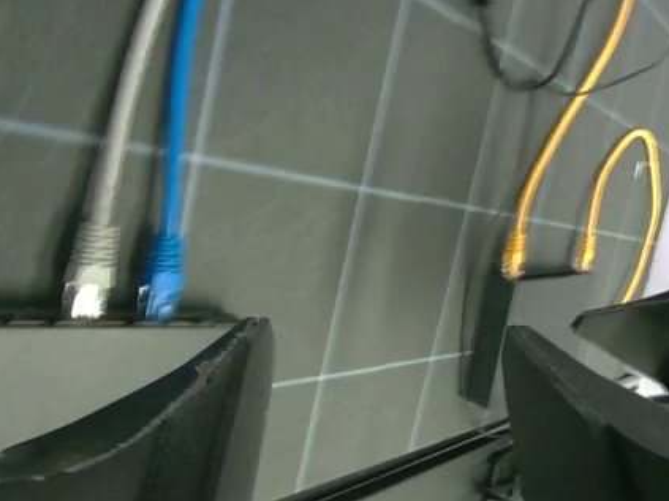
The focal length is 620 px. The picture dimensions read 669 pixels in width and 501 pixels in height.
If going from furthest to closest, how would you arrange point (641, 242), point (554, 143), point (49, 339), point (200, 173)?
point (641, 242), point (554, 143), point (200, 173), point (49, 339)

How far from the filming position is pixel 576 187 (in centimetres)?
52.8

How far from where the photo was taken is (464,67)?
0.370m

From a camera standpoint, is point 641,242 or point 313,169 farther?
point 641,242

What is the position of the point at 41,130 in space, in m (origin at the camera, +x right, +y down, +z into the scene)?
(-0.097, -0.040, 0.218)

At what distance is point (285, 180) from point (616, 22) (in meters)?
0.372

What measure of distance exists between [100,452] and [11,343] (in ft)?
0.489

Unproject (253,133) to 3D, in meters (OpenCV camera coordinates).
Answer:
(-0.035, -0.051, 0.277)

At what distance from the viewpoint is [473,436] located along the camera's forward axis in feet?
1.658

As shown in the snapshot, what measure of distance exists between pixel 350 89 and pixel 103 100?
0.123 meters

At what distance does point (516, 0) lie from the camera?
0.392 m

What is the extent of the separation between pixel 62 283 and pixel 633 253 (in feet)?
2.066

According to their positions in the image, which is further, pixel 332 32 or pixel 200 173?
pixel 332 32

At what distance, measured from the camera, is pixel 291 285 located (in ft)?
1.038

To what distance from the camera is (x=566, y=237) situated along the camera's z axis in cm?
53.7

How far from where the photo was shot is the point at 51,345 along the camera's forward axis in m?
0.212

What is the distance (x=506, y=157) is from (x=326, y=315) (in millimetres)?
187

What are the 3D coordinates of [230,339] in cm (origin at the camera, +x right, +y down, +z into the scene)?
(-2.1, 1.8, 12.8)

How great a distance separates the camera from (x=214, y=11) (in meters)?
0.249

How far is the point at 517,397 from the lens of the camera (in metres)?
0.125

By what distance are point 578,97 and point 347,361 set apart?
29.6 cm

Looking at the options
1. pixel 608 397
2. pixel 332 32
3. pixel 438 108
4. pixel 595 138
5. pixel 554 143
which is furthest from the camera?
pixel 595 138

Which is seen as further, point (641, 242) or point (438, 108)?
point (641, 242)
